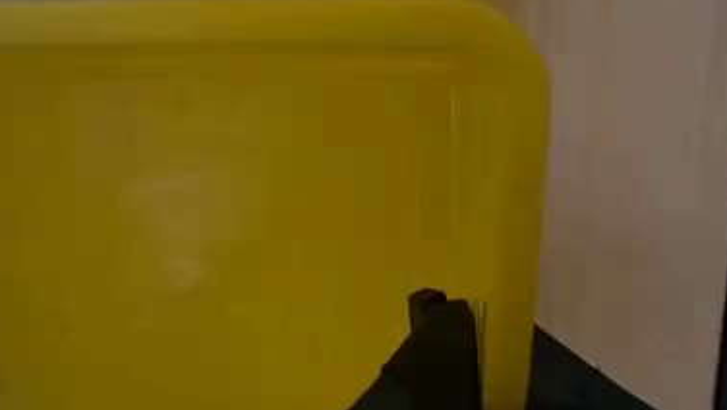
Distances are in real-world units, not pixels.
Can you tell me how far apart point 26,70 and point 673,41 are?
7.32 inches

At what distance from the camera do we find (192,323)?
19.3cm

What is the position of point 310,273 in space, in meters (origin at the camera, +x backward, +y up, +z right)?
(-0.185, -0.020, -0.015)

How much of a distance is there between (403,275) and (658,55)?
0.319 ft

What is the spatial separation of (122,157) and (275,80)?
0.051m

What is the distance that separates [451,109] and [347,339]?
0.073 meters

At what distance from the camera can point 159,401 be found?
19.7 cm

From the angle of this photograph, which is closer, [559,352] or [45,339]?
[559,352]

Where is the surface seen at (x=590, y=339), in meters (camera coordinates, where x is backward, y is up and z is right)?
(-0.178, -0.040, 0.067)

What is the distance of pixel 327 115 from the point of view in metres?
0.178

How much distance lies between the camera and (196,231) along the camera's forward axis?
189 mm

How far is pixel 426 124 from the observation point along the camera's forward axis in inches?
6.86

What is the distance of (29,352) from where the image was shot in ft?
0.660

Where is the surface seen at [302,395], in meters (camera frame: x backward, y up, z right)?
(-0.190, -0.058, -0.018)

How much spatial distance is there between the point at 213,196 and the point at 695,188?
0.459ft

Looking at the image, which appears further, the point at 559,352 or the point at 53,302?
the point at 53,302

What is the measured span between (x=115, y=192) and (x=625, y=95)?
15.1 centimetres

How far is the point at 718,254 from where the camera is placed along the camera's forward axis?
0.567 feet

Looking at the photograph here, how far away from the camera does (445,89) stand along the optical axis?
17.2 centimetres

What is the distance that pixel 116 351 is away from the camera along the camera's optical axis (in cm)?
19.7
